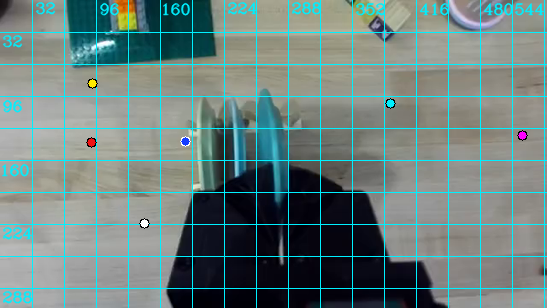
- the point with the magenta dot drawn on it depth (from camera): 390 millimetres
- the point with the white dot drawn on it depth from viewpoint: 354 millimetres
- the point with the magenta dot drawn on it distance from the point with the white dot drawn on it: 469 millimetres
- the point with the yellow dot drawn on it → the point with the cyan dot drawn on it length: 348 millimetres
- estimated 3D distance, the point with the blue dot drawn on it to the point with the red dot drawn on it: 104 millimetres
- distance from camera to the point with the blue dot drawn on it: 360 millimetres
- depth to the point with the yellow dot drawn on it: 355 millimetres
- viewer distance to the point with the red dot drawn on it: 352 millimetres
